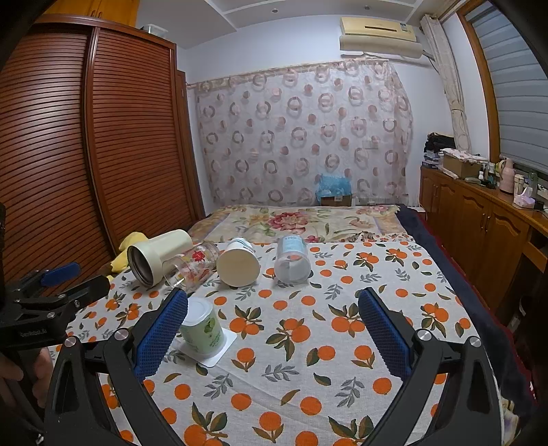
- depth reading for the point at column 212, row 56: 1.8 metres.
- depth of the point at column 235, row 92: 1.9 metres.
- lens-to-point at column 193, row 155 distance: 2.2 metres.
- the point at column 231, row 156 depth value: 2.2 metres.
